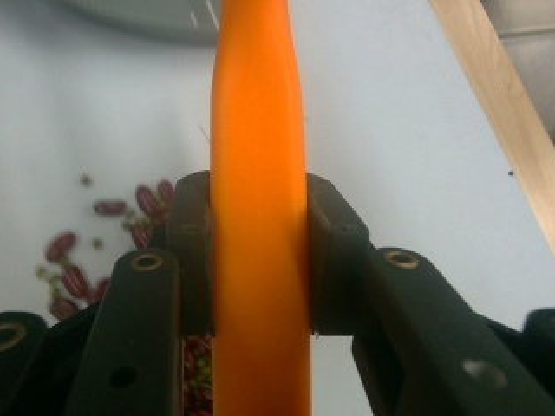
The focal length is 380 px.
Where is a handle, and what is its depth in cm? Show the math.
Location: (259, 174)
Edge pixels: (212, 208), (306, 207)
Apparent size = √((306 − 212)² + (208 − 207)²) = 94 px
Real size ≈ 1.8 cm
Distance from the camera = focal length × real size / apparent size = 380 × 1.8 / 94 = 7.3 cm
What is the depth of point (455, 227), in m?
0.255
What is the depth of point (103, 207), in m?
0.187
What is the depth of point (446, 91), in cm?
28.9
